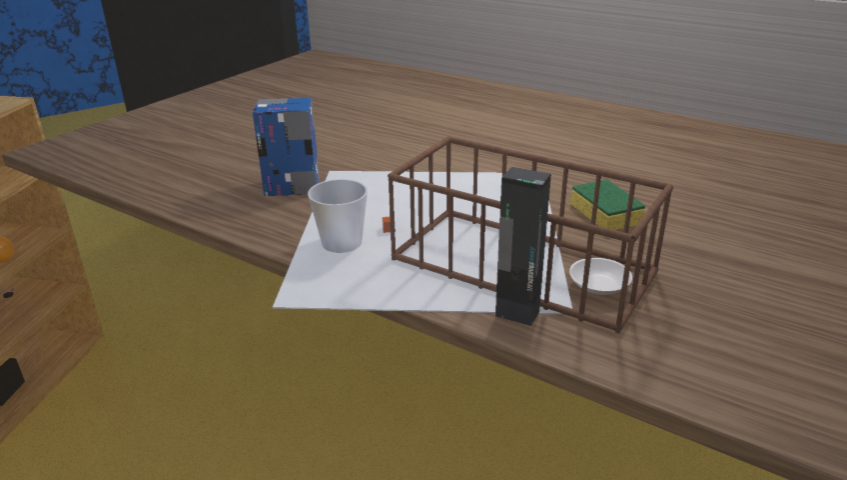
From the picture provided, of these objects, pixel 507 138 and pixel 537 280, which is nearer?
pixel 537 280

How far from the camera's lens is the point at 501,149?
1.066 metres

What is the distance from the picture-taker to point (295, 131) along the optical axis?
120.4 cm

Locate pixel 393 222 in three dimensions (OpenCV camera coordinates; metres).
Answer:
(-0.044, -0.026, 1.028)

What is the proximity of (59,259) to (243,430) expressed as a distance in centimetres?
72.7

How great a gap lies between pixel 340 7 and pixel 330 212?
1164 millimetres

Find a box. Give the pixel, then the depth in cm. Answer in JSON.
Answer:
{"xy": [286, 145], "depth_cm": 121.6}

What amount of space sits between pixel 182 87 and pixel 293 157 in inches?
56.94

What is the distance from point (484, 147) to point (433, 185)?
16.0 cm

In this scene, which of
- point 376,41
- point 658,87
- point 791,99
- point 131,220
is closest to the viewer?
point 791,99

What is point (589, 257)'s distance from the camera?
0.873 metres

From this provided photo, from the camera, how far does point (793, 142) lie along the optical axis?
1.446m

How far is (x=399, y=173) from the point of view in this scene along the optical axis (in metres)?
1.003

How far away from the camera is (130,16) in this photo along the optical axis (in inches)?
97.22

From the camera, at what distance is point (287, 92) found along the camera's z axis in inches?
69.87

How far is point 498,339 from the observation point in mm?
895

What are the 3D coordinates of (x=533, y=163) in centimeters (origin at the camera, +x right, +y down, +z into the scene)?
(16.4, -11.4, 104.6)

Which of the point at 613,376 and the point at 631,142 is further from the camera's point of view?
the point at 631,142

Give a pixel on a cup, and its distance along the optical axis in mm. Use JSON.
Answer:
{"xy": [339, 218], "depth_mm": 1041}
